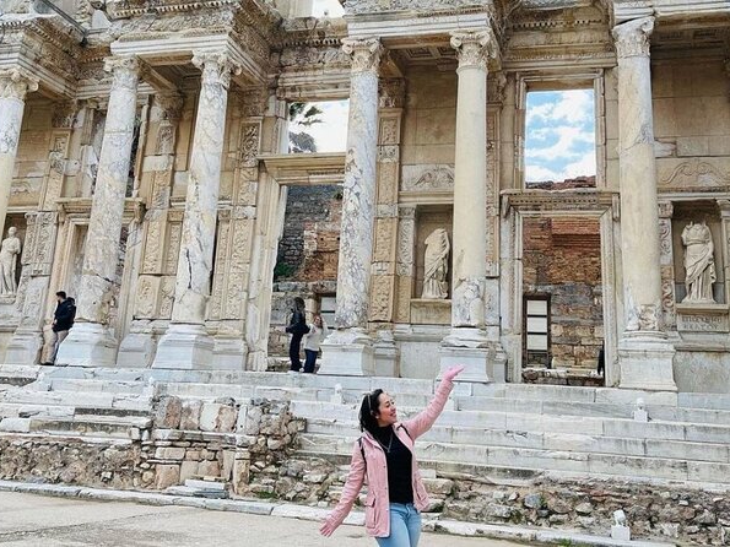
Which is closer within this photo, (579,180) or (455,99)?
(455,99)

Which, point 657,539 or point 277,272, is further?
point 277,272

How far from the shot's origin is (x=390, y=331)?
15595mm

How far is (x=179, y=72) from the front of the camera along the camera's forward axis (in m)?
18.1

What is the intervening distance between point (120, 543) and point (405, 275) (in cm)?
1114

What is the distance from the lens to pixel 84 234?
754 inches

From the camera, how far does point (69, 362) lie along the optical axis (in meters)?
14.8

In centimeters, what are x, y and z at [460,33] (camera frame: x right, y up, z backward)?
(193, 482, -1402)

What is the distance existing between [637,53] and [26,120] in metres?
16.5

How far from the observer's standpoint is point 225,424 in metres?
9.37

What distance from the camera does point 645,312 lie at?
12236 millimetres

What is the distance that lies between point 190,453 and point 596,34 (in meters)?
12.5

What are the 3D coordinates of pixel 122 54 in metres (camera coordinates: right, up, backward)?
(-5.64, 5.09, -16.32)

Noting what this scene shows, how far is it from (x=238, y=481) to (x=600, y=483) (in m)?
4.42

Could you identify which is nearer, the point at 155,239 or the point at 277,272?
the point at 155,239

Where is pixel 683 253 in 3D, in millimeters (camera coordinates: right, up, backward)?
(6811, 432, -14819)

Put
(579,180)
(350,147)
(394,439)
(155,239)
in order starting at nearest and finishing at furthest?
(394,439), (350,147), (155,239), (579,180)

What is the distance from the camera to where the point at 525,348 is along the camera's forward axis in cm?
2064

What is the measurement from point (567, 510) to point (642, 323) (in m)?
5.41

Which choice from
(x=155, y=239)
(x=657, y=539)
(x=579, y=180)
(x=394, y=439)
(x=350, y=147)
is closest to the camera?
(x=394, y=439)

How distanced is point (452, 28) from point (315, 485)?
960cm

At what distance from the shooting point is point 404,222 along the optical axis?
53.4 feet

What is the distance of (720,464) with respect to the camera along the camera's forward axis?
8502 millimetres
